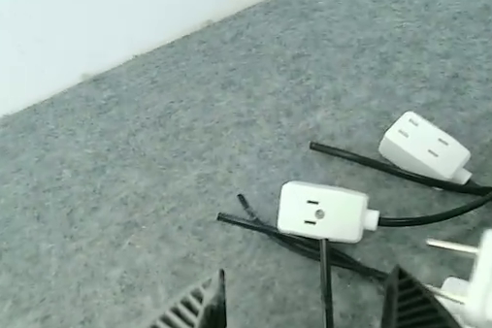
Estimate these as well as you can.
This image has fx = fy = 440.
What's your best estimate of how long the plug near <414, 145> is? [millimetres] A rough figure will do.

57

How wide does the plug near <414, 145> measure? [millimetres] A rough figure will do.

31

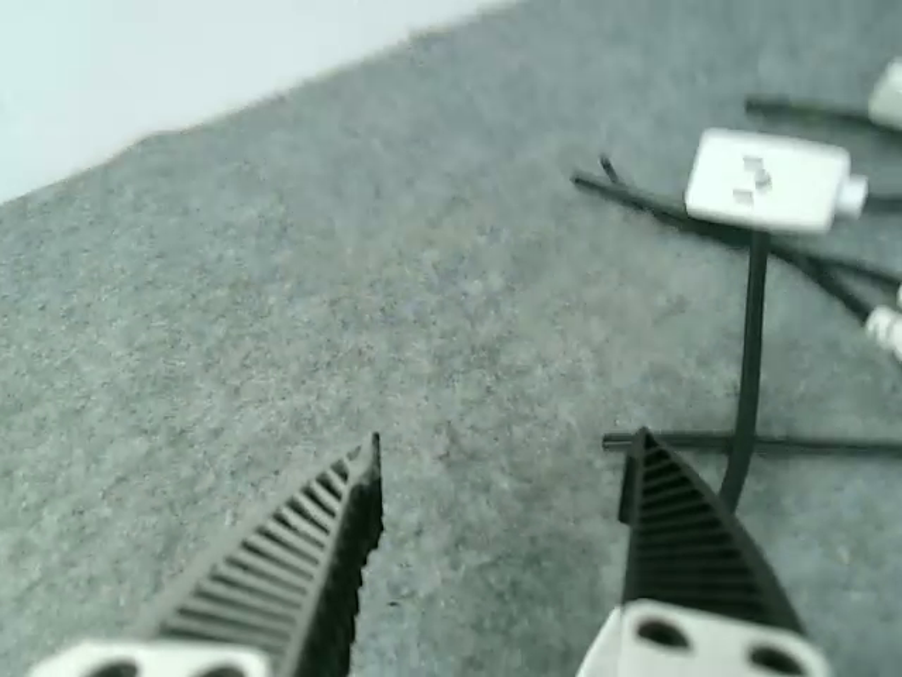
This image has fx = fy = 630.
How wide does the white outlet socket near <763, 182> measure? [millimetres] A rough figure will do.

33

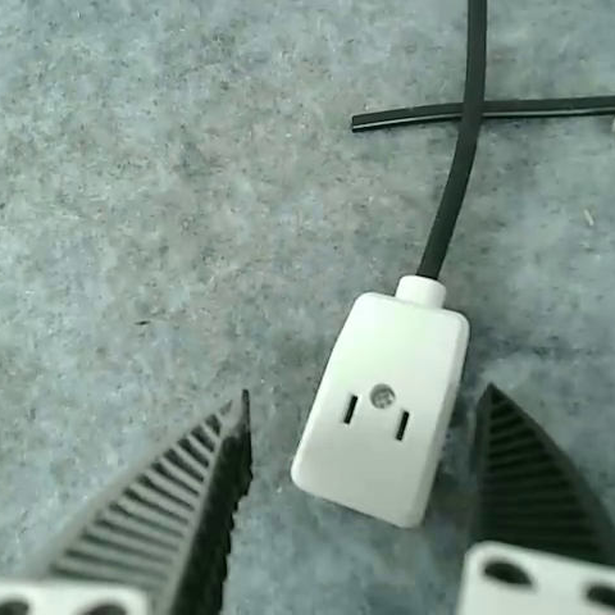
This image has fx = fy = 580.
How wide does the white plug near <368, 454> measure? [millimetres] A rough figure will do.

29

